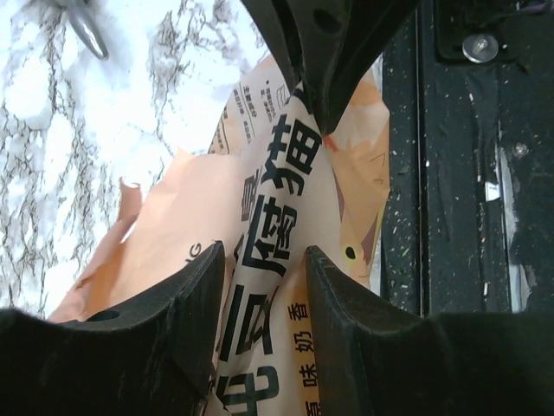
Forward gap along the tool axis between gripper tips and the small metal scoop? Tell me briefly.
21 centimetres from the fingertips.
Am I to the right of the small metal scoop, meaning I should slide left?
yes
